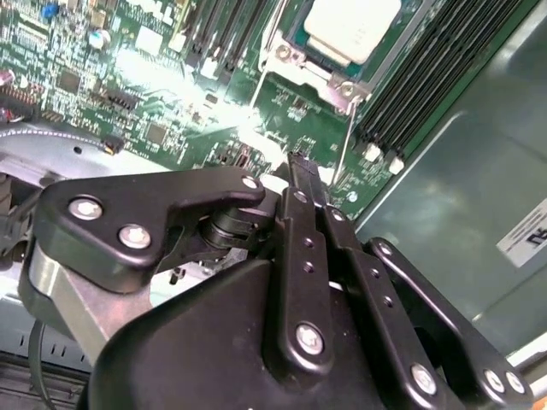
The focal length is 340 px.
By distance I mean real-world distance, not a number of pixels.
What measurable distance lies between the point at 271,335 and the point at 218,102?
0.179 metres

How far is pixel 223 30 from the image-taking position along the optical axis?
19.1 centimetres

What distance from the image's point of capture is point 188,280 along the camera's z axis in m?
0.191

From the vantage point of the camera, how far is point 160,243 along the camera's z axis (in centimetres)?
7.5

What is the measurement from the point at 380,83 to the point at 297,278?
172 mm

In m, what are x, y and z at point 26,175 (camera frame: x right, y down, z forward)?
(-0.184, -0.020, 0.251)

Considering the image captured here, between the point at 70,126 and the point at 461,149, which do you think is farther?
the point at 70,126

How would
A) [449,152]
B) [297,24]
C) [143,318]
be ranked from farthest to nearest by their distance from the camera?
[449,152] → [297,24] → [143,318]

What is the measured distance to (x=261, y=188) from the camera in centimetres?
12.0

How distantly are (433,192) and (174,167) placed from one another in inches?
6.84

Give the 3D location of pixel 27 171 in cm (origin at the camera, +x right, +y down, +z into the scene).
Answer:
(-18.4, -2.3, 25.2)

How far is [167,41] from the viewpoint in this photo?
0.646 ft

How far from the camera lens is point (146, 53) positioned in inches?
7.88

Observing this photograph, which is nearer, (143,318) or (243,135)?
(143,318)

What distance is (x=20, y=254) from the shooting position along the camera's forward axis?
0.201m

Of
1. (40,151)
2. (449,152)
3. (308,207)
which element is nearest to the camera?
(308,207)

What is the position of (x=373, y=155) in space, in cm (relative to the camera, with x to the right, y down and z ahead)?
(6.5, -3.0, 21.9)

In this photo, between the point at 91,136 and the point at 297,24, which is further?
the point at 91,136

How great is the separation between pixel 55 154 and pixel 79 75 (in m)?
0.073

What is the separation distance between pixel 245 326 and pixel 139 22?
0.623 ft

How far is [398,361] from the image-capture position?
2.72 inches

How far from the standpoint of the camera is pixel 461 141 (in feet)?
0.674

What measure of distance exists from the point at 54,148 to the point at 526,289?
0.295 m
